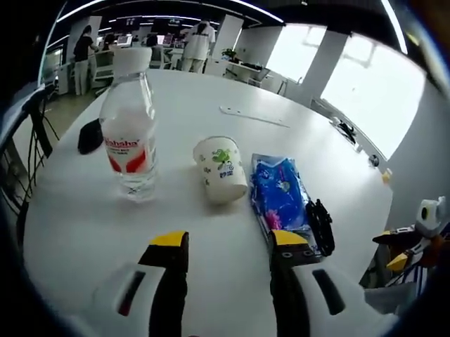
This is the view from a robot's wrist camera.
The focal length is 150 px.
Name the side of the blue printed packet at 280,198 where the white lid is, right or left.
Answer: Left
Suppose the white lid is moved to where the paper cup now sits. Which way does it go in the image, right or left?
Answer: Right
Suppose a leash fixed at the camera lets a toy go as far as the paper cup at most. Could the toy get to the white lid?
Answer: Yes
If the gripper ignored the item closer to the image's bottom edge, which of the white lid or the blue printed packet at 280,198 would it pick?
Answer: The white lid
